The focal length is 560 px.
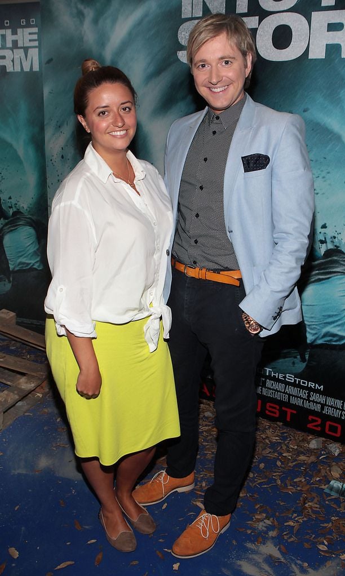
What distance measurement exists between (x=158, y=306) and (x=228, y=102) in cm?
95

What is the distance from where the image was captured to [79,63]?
13.6 ft

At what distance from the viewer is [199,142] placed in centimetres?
257

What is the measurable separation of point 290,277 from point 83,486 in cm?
185

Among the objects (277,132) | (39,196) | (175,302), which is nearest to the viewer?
(277,132)

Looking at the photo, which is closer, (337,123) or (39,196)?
(337,123)

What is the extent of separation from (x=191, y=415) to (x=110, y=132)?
1573mm

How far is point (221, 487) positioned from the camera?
2.82 meters

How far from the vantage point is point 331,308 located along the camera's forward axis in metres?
3.60

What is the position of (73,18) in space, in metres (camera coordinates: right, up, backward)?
(-0.73, 1.97, -4.06)

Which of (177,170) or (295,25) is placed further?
(295,25)

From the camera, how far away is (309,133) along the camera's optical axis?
11.1 feet

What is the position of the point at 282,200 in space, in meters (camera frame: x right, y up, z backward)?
(0.45, 0.36, -2.27)

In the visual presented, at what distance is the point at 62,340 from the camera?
2.42 meters

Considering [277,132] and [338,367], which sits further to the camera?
[338,367]

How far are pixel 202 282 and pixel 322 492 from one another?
5.38 ft

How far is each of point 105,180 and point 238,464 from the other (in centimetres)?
151

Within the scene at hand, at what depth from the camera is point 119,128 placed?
7.63 ft

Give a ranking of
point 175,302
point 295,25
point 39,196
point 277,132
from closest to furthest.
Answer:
1. point 277,132
2. point 175,302
3. point 295,25
4. point 39,196

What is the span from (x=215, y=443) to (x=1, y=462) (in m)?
1.39

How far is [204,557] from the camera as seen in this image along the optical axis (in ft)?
9.22

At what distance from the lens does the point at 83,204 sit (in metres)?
2.18

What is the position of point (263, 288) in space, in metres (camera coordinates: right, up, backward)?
(0.38, 0.00, -2.35)
